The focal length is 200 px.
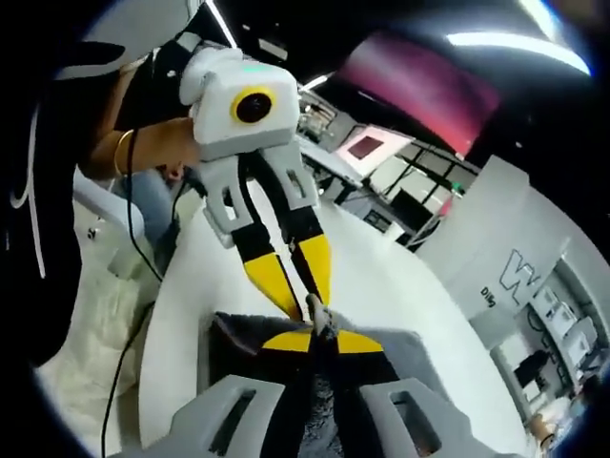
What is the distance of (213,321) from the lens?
150 millimetres

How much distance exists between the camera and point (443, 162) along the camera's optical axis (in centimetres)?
322.7

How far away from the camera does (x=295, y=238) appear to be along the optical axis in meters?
0.14

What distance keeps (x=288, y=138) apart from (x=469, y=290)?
2.72 m

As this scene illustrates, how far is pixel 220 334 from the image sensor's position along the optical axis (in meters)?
0.14

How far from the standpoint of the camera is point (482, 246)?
6.205ft

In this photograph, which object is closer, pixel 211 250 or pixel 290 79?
pixel 290 79

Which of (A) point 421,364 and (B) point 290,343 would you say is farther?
(A) point 421,364

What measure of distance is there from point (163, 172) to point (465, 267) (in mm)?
2925

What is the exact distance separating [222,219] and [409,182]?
14.439 feet

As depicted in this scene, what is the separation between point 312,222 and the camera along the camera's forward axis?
147mm

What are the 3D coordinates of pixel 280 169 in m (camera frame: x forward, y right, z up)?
(0.148, -0.026, 0.052)

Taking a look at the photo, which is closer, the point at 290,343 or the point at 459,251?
the point at 290,343

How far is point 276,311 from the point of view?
213 millimetres

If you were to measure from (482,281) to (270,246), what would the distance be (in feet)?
8.88

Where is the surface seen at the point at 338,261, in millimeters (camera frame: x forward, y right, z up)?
(407, 49, -50)

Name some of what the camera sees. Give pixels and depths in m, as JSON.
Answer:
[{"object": "wall screen", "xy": [367, 148], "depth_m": 0.699}, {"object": "dark mat", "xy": [229, 348], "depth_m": 0.135}]

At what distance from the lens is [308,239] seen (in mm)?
142
